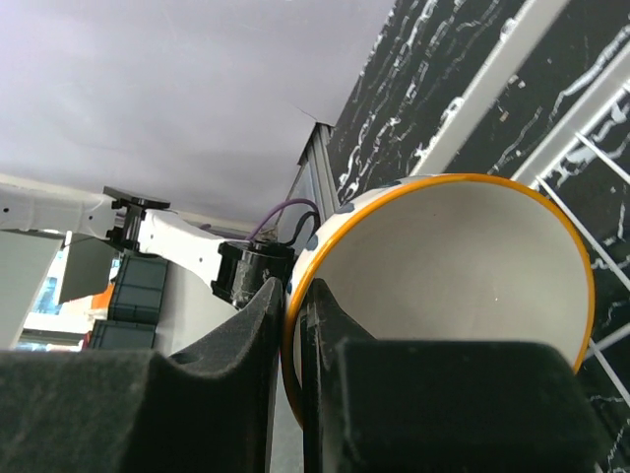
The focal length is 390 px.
depth at the spot at x=468, y=69:
340 mm
the cream-tan bowl near x=463, y=277 depth (from camera):
169 mm
viewer distance to the spot at x=302, y=89:
643 mm
range to the spot at x=392, y=100:
461 mm
dist the cream-tan bowl near x=463, y=277 to the spot at x=480, y=44:
256 mm
the spot at x=273, y=61 or the spot at x=429, y=143 farther away:
The spot at x=273, y=61
the spot at x=368, y=126 depth estimate:
508 mm
the spot at x=480, y=44 distance to camera:
330 mm
